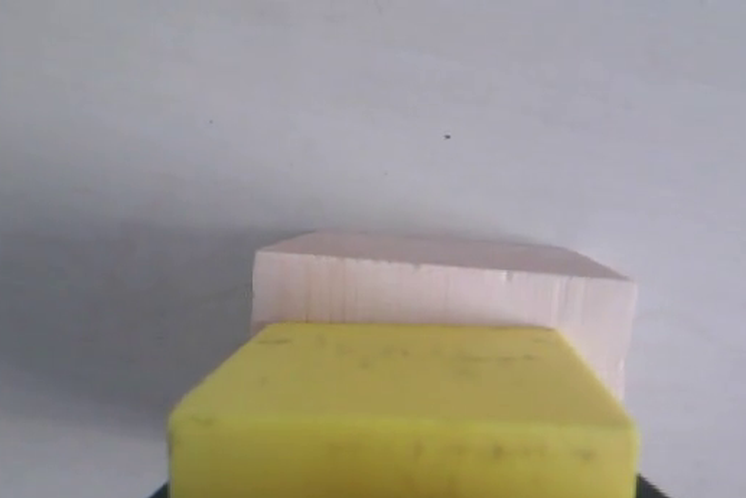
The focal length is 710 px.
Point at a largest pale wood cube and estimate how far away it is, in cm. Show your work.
Pixel: (325, 274)
Edges: (256, 263), (631, 329)
Span in pixels = sqrt((631 - 256)**2 + (329 - 263)**2) = 381 px
Actual span ~ 8.0 cm
Depth = focal length * actual span / span in pixels = 710 * 8.0 / 381 = 14.9 cm
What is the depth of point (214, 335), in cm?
24.2
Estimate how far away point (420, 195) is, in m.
0.227
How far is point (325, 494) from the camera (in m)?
0.088
